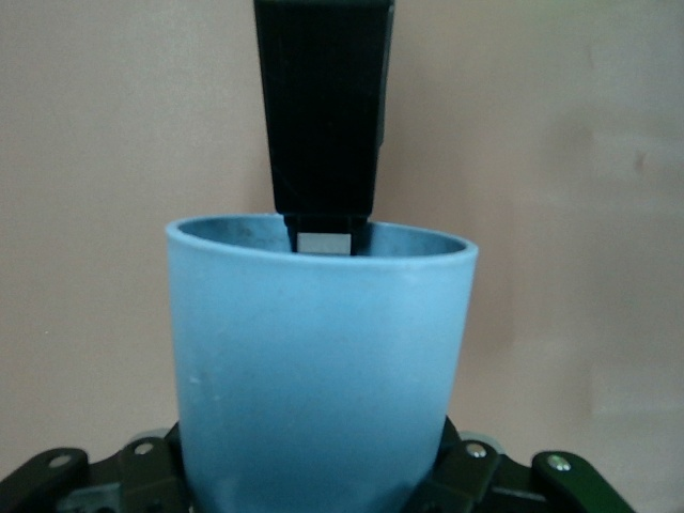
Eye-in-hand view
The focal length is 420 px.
Prompt: What's the depth of the spot at (472, 336) in this frame? Report lengths in cm.
Response: Around 47.4 centimetres

Prompt: So which is further, the spot at (484, 323) or the spot at (188, 335)?
Response: The spot at (484, 323)

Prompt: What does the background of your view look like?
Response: It is a plain beige, wall-like surface with some faint shading on the right.

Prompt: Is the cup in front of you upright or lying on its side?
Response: The cup is upright with its open rim facing up.

Prompt: Which one is less deep in the scene, the spot at (436, 332) or the spot at (63, 304)?
Response: The spot at (436, 332)

Prompt: Compute the depth of the cup at (321, 363) in camera coordinates. Report lengths in cm.
Response: Around 8.3 centimetres

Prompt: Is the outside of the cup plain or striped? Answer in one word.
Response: Plain

